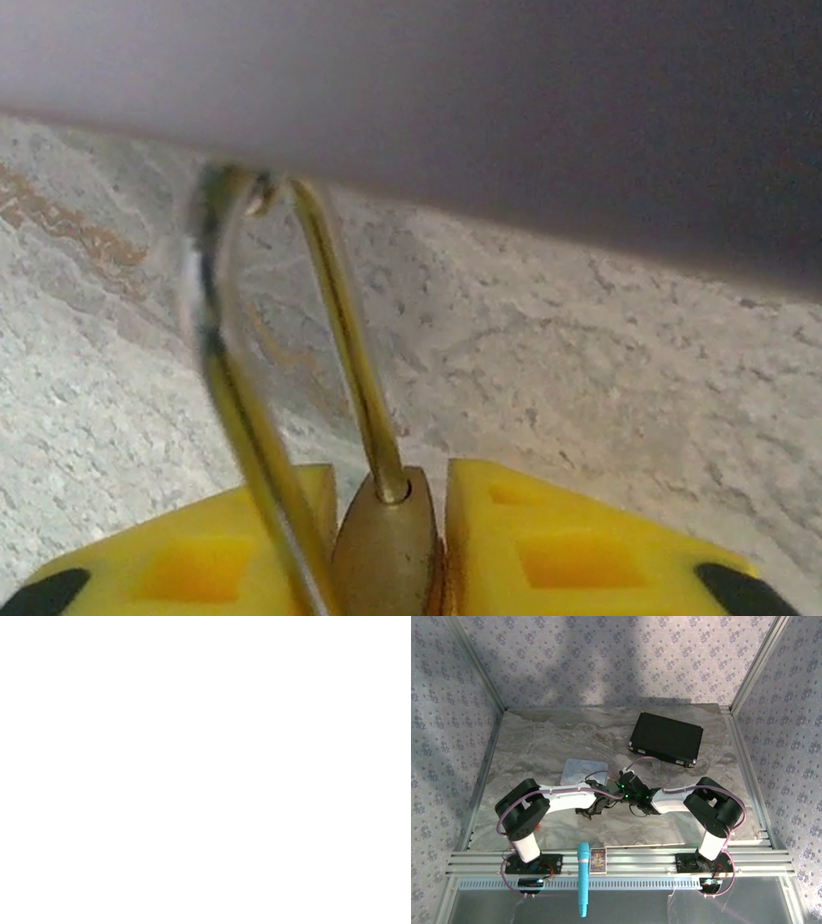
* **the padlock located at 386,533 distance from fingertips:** 9mm
